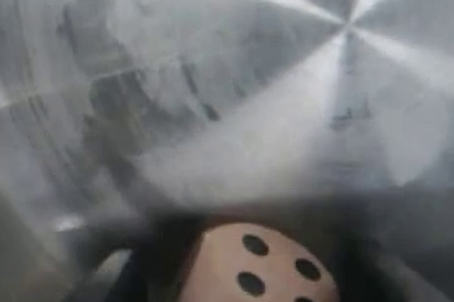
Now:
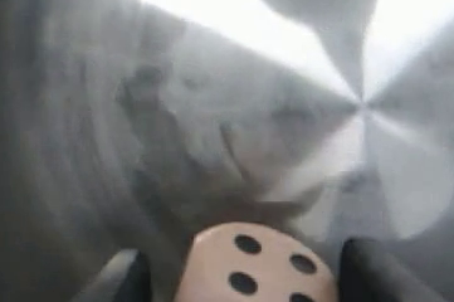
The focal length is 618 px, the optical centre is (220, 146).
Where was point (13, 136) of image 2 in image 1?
out of view
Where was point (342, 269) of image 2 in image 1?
on the gripper
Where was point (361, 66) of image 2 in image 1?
out of view
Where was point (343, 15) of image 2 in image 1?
out of view
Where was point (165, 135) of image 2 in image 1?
[116, 71]
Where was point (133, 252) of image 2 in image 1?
on the gripper
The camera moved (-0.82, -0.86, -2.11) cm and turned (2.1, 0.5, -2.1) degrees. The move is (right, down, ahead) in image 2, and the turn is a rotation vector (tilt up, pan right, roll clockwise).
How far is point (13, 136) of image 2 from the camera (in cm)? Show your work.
In image 1: out of view, so can't triangulate
Depth by eye ~ 14.0 cm
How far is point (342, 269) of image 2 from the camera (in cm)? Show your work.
In image 1: it moves with the camera, so can't triangulate
Depth by eye ~ 10.8 cm
